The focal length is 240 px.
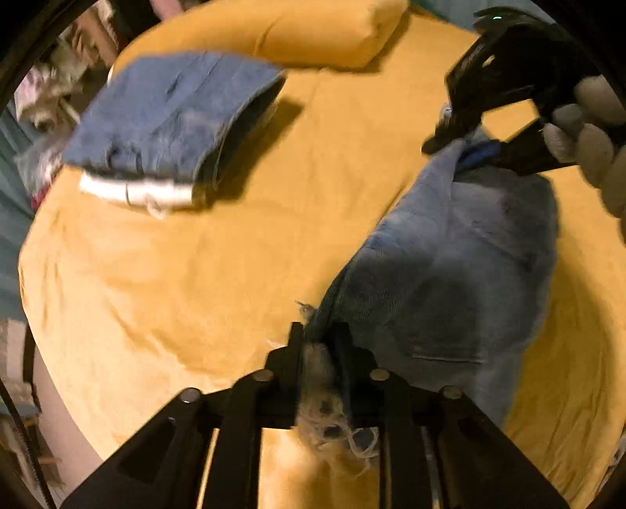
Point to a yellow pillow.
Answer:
(297, 31)

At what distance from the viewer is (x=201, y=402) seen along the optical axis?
0.060 metres

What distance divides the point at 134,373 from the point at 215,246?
0.566ft

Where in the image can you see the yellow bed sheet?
(175, 294)

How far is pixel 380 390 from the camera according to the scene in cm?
6.7

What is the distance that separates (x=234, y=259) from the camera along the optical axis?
0.225 metres

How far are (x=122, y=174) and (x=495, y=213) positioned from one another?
0.446 m

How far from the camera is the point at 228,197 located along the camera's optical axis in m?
0.249

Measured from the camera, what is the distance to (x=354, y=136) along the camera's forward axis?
0.270m

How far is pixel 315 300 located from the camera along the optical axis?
0.678 ft

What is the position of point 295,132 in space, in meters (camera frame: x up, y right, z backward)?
(0.171, -0.022, -0.277)

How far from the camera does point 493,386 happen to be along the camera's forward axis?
16.2cm

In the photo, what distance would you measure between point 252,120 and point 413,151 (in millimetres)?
202

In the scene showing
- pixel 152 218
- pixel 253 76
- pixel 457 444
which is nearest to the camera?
pixel 457 444

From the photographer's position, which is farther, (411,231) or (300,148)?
(300,148)

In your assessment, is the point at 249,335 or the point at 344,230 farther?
the point at 344,230

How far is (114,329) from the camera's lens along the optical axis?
208mm

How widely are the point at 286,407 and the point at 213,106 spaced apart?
251 millimetres

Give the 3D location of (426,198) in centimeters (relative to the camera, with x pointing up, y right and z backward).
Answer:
(6.6, 11.3, -21.4)
